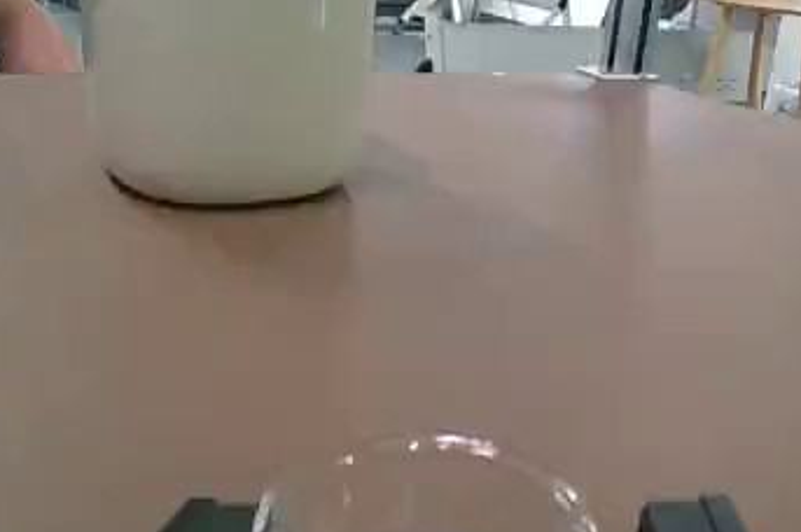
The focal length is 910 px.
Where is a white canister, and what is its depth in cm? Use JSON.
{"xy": [227, 1], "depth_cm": 38.0}
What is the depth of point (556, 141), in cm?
62.1
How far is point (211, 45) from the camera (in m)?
0.39
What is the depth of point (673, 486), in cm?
25.1
